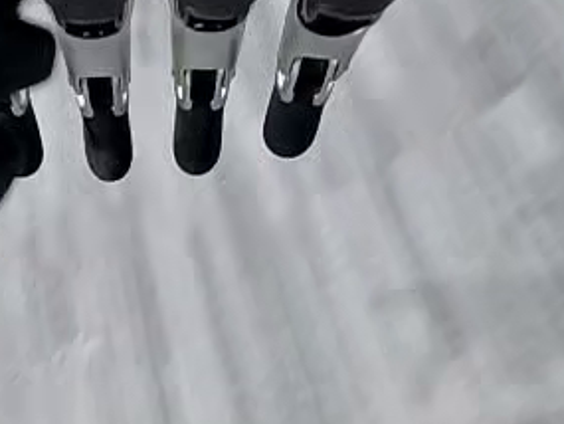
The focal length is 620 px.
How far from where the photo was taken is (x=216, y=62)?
0.151 m

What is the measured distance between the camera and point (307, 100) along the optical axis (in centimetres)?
16.0

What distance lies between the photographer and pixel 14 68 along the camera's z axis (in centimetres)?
5.6

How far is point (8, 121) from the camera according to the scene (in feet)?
0.463

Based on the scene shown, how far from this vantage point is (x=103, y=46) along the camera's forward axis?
139mm

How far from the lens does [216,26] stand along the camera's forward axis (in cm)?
13.5

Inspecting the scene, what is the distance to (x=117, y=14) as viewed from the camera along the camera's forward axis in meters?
0.131

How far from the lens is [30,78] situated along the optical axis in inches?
2.32
